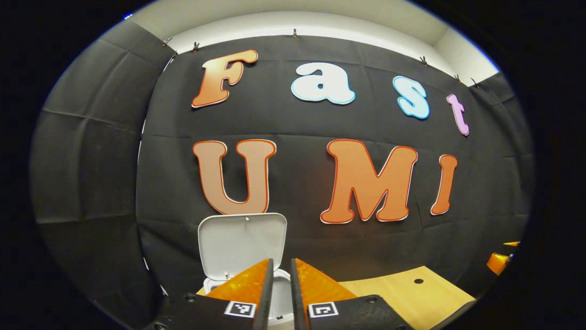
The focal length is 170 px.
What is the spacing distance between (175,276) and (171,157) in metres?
0.666

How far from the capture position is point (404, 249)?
22.37 inches

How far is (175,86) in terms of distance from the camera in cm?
57.3

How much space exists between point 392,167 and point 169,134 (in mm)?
895

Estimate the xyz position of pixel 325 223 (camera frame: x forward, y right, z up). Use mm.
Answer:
(558, 116, -229)

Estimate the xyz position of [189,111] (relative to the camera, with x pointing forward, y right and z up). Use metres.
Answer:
(0.593, -0.430, 0.269)

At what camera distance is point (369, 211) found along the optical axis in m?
0.550

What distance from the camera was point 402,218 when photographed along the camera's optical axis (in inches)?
21.88

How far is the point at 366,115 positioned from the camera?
0.568 metres

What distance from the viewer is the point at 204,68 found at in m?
0.600

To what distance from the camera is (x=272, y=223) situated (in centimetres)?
36.7

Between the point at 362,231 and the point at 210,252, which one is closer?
the point at 210,252

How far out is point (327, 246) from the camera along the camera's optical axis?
1.868ft

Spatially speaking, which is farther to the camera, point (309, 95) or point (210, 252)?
point (309, 95)

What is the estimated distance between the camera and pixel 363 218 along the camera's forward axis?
0.551 m

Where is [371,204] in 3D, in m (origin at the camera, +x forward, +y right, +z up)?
(0.550, 0.283, -0.154)

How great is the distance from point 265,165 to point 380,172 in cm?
40.1

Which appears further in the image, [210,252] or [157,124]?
[157,124]

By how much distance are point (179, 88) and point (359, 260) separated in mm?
1180

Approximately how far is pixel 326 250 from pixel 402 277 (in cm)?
54.0

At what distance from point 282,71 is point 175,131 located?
521 mm
